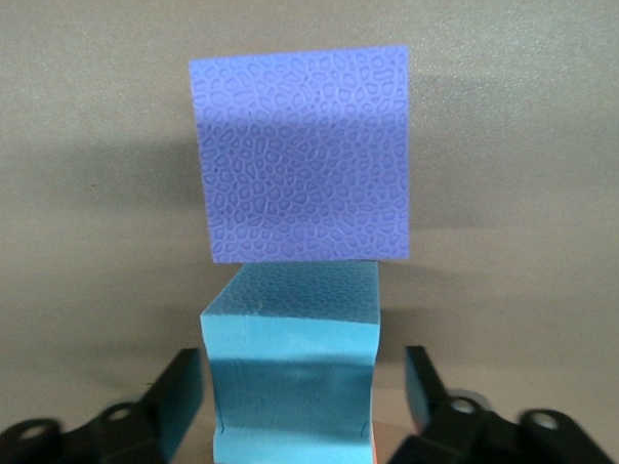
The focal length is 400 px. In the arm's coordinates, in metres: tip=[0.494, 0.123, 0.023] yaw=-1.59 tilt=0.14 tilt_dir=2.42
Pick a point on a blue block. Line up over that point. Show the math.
Blue block: at (293, 367)
Spot straight below the gripper: (304, 364)
Error right in the picture: about 0.003 m
Error up in the picture: about 0.025 m
Picture right, in the arm's axes = (cos(yaw), sin(yaw)) = (cos(-1.59), sin(-1.59)) = (-0.019, -1.000)
Picture up, in the arm's axes = (-sin(yaw), cos(yaw)) = (1.000, -0.019)
Move = error right * picture right + error up * picture up = 0.003 * (-0.019, -1.000) + 0.025 * (1.000, -0.019) = (0.025, -0.003) m
Goal = tip + move = (0.494, 0.123) + (0.025, -0.003) = (0.519, 0.120) m
Distance to move = sqrt(0.025^2 + (-0.003)^2) = 0.025 m
Already lined up (within 0.02 m)? 0.025 >= 0.02, so no
